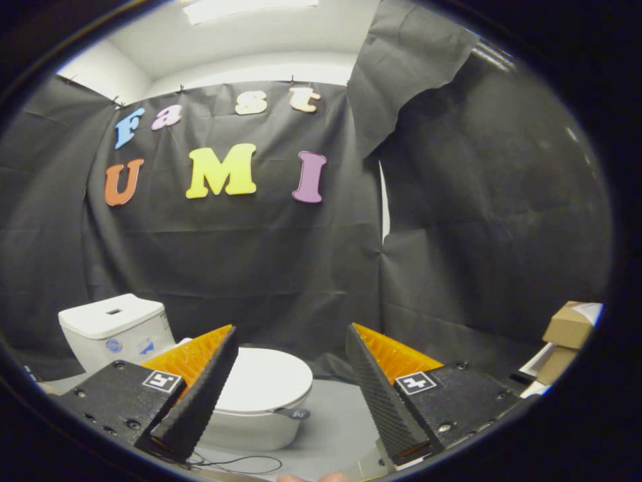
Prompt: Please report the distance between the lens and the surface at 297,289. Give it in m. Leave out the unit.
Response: 1.115

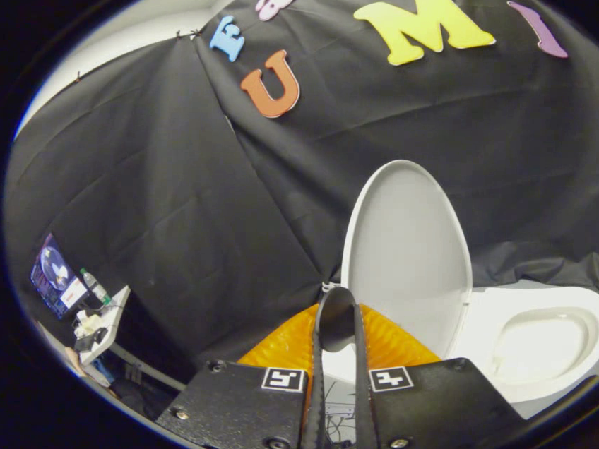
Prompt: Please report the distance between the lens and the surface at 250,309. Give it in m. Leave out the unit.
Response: 1.269

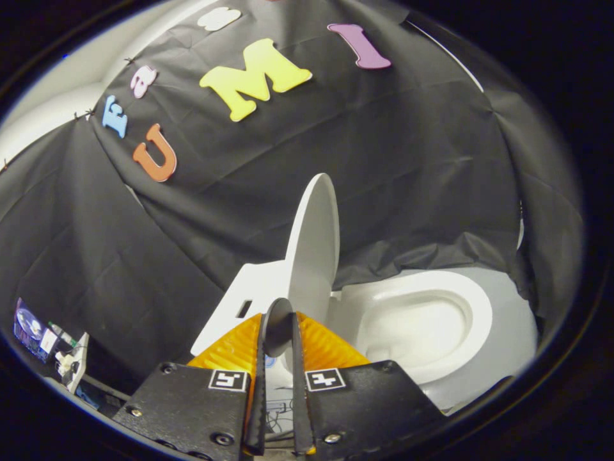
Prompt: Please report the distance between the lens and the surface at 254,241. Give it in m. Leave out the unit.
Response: 1.212

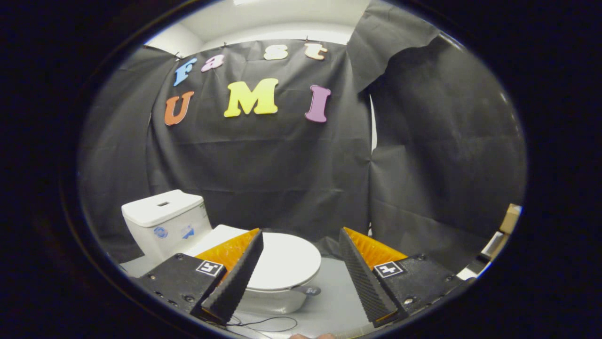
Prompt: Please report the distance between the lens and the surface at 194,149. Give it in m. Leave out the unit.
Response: 0.976

